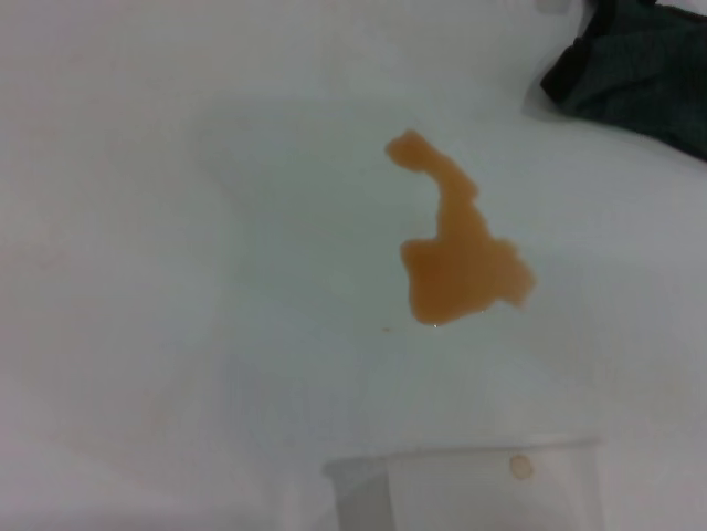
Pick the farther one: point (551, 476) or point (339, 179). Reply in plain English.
I'd go with point (339, 179).
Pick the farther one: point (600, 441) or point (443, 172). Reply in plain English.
I'd go with point (443, 172).
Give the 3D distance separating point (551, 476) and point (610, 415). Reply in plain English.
Around 3.5 cm.
